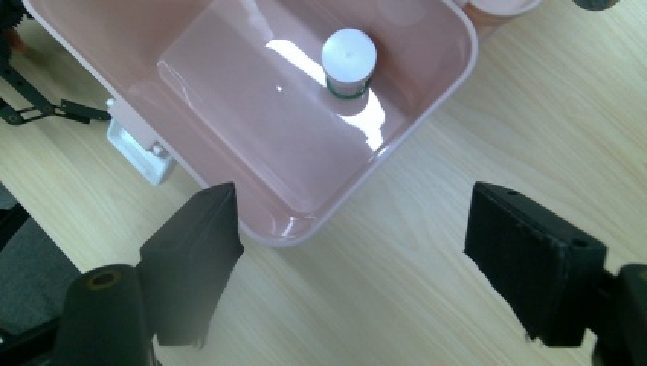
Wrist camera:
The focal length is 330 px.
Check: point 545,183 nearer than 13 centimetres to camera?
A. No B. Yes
A
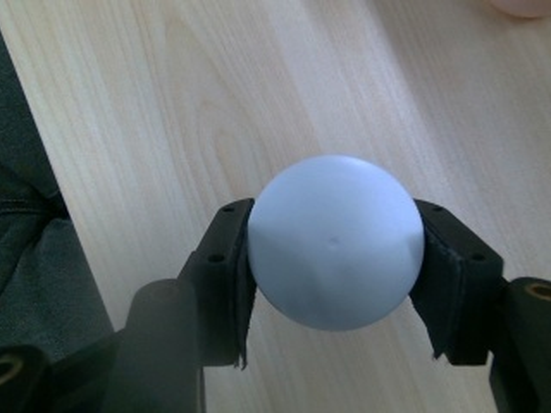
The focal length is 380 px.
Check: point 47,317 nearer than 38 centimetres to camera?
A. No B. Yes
B
